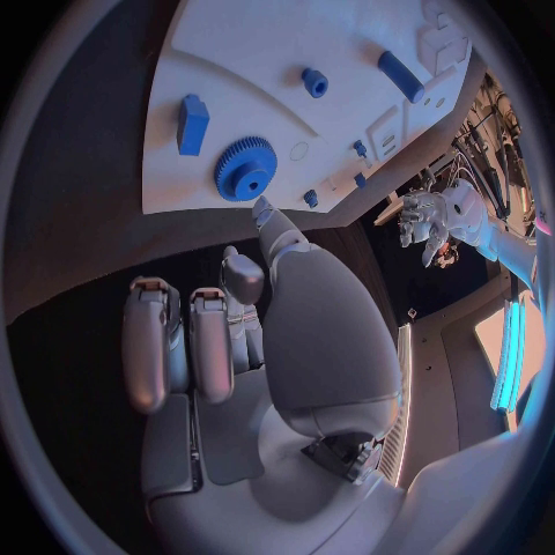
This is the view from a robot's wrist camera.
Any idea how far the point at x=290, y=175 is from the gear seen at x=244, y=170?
I get 8.4 centimetres.
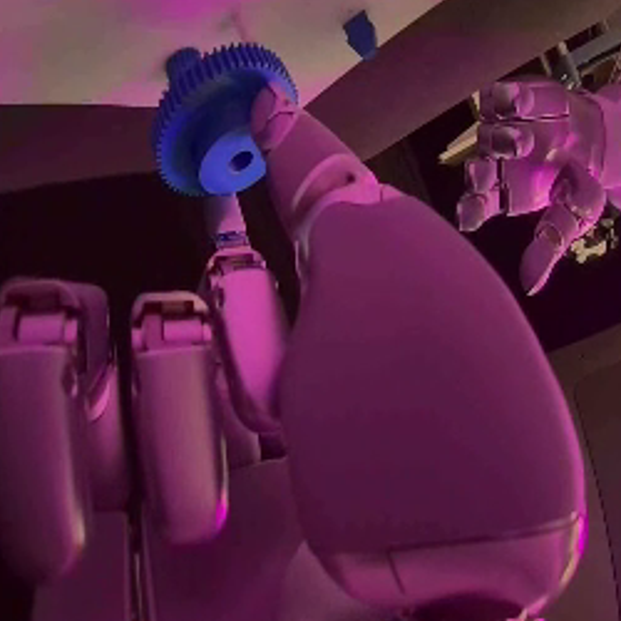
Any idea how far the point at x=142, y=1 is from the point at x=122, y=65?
I get 3.9 centimetres.
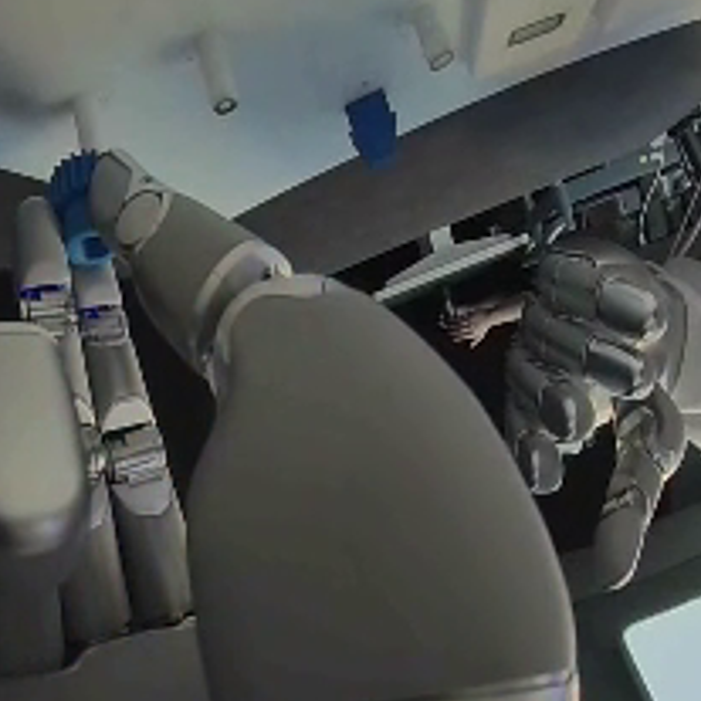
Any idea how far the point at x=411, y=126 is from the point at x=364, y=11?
I get 11.3 centimetres.
